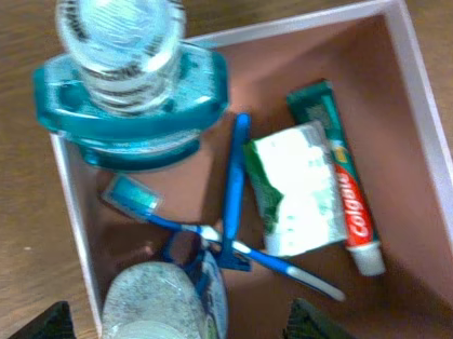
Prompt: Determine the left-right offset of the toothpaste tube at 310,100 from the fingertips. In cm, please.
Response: 9.6 cm to the right to line up with the toothpaste tube at 310,100.

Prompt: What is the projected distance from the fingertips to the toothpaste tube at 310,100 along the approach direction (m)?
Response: 0.196 m or so.

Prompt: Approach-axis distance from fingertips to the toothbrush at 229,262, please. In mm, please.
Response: 134 mm from the fingertips.

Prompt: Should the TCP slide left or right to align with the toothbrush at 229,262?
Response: I'm going with right.

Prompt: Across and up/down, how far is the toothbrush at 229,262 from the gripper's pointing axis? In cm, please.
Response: Aligning the claw with the toothbrush at 229,262 in gripper coordinates takes 3.3 cm to the right and 8.2 cm down.

